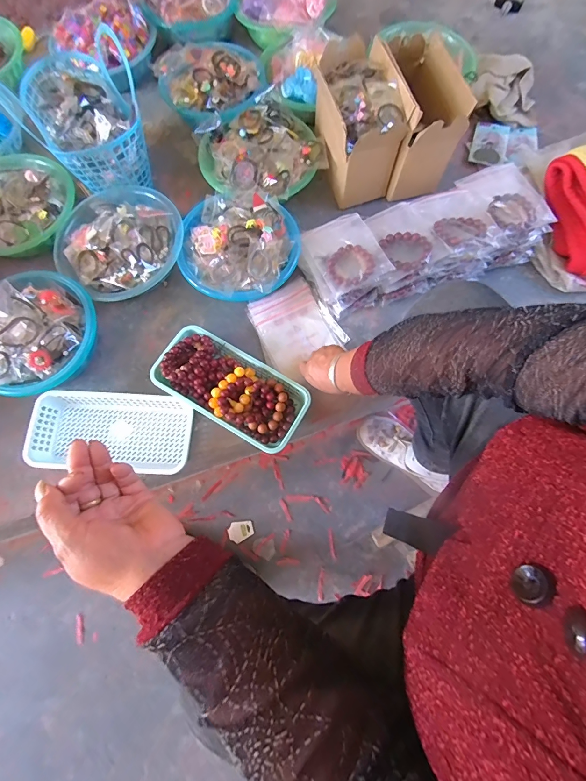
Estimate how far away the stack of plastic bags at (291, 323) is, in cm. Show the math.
Endpoints: (247, 306), (301, 377)
True size ~ 16.9 cm
Size in the image = sqrt((301 - 247)**2 + (377 - 306)**2) = 89 px
Focal length ~ 360 px
Distance = focal length * true size / size in the image = 360 * 16.9 / 89 = 68.4 cm
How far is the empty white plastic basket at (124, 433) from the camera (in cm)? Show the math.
Endpoints: (28, 427), (191, 437)
True size ~ 28.3 cm
Size in the image = sqrt((191 - 28)**2 + (437 - 427)**2) = 163 px
Distance = focal length * true size / size in the image = 360 * 28.3 / 163 = 62.5 cm
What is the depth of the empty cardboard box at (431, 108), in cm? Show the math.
Endpoints: (414, 34), (434, 192)
True size ~ 31.8 cm
Size in the image = sqrt((434 - 414)**2 + (192 - 34)**2) = 159 px
Distance = focal length * true size / size in the image = 360 * 31.8 / 159 = 72.0 cm
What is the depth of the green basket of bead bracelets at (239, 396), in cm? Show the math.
Endpoints: (165, 348), (297, 428)
True size ~ 26.8 cm
Size in the image = sqrt((297 - 165)**2 + (428 - 348)**2) = 154 px
Distance = focal length * true size / size in the image = 360 * 26.8 / 154 = 62.6 cm
